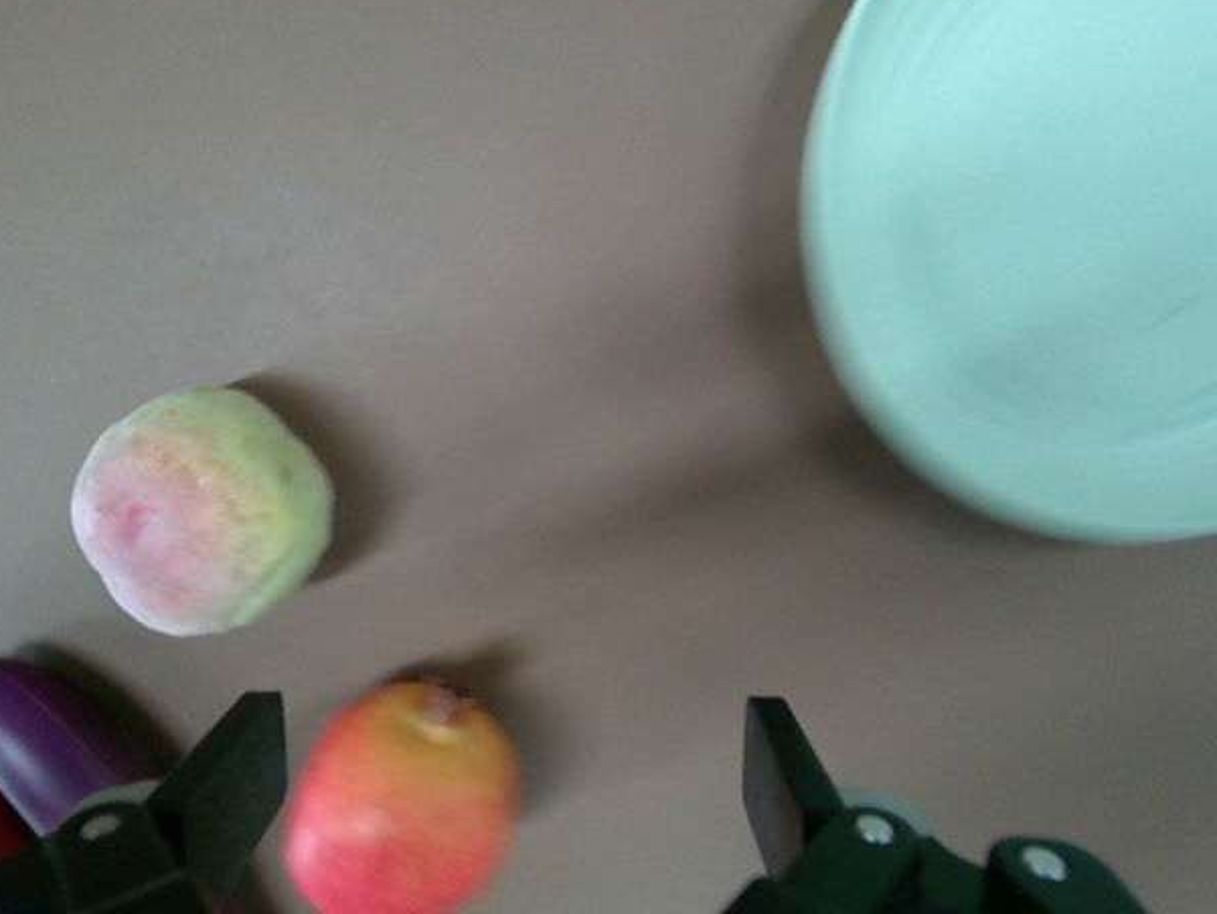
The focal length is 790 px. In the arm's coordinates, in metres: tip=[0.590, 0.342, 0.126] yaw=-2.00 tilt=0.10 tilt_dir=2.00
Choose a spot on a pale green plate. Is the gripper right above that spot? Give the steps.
Pale green plate: at (1011, 163)
Where the gripper would land: (563, 526)
Gap right in the image ≈ 0.146 m
Gap up in the image ≈ 0.125 m
Image right, in the arm's axes = (cos(yaw), sin(yaw)) = (cos(-2.00), sin(-2.00)) = (-0.416, -0.909)
Image up, in the arm's axes = (-sin(yaw), cos(yaw)) = (0.909, -0.416)
Move = gap right × image right + gap up × image up = 0.146 × (-0.416, -0.909) + 0.125 × (0.909, -0.416) = (0.053, -0.185) m
Goal = tip + move = (0.590, 0.342) + (0.053, -0.185) = (0.643, 0.157) m
Length of the move = √(0.053² + (-0.185)²) = 0.192 m
Lined up (within 0.02 m)? 0.192 ≥ 0.02, so no
